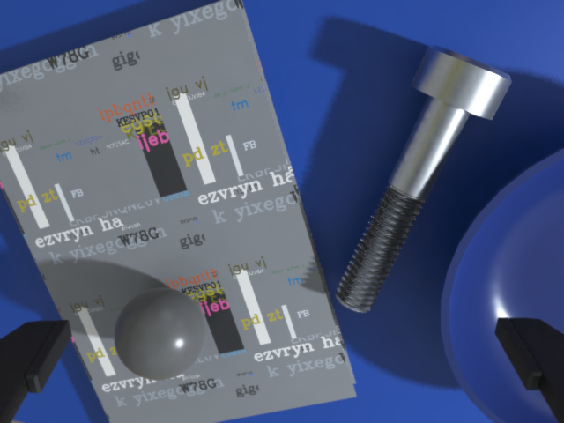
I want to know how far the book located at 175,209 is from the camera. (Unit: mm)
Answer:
The camera is 218 millimetres from the book located at 175,209.
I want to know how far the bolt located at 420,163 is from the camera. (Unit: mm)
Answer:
The camera is 190 millimetres from the bolt located at 420,163.
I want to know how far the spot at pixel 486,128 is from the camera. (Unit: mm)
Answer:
The camera is 206 millimetres from the spot at pixel 486,128.
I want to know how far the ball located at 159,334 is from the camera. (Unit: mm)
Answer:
The camera is 199 millimetres from the ball located at 159,334.
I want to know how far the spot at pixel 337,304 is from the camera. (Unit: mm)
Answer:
The camera is 236 millimetres from the spot at pixel 337,304.
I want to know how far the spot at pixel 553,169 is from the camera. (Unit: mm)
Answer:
The camera is 192 millimetres from the spot at pixel 553,169.
